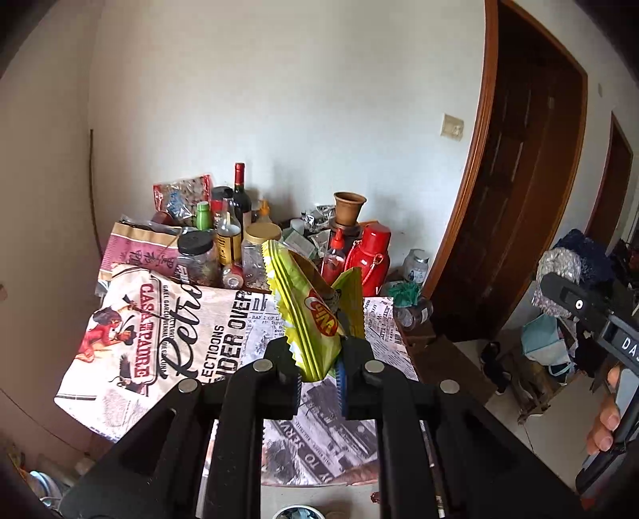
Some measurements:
(1) The yellow-green snack wrapper located at (310, 308) from the black-lidded jar located at (198, 256), distance (mm)?
Solution: 492 mm
(2) The gold-lidded jar located at (256, 248) from the point at (287, 159), distance (mm)?
Solution: 355 mm
(3) The point at (318, 168) from the point at (417, 176), distance (mm)?
Solution: 352 mm
(4) The point at (276, 67) from the point at (507, 262), distance (mm)?
Solution: 1687 mm
(5) The point at (492, 153) from the point at (151, 372), distance (mm)?
Solution: 2034 mm
(6) How far away does the gold-lidded jar located at (256, 248) sit from the point where this was shot (mm)?
Solution: 554 mm
(7) the camera and the black-lidded jar located at (198, 256) less than 300 mm apart?
Solution: no
